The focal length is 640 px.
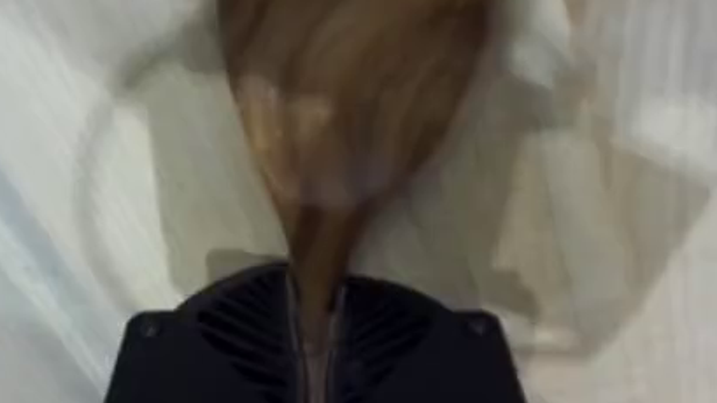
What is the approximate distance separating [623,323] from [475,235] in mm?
59

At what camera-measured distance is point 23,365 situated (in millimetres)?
217

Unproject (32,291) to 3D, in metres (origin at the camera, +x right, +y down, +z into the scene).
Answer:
(-0.109, 0.030, 0.206)

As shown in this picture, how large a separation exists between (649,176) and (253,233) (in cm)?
12.0

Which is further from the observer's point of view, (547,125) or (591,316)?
(591,316)

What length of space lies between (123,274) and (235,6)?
0.09 metres

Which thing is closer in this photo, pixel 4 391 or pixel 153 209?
pixel 153 209

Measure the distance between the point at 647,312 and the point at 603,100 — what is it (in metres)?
0.07

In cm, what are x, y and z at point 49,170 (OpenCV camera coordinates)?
(-9.4, -0.9, 19.0)

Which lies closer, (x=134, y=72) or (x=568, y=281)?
(x=134, y=72)

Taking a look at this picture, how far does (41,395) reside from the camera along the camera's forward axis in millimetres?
223

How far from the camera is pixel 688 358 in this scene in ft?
0.73

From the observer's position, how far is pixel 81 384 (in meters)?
0.22

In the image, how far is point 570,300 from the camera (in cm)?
21.2

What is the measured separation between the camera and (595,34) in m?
0.18

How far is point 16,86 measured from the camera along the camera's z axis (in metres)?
0.18

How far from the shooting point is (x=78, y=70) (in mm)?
179

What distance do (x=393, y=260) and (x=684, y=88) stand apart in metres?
0.10

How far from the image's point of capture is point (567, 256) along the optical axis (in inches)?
8.14

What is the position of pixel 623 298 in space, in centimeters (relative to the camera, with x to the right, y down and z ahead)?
(8.5, 3.2, 21.2)

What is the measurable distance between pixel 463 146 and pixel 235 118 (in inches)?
2.65
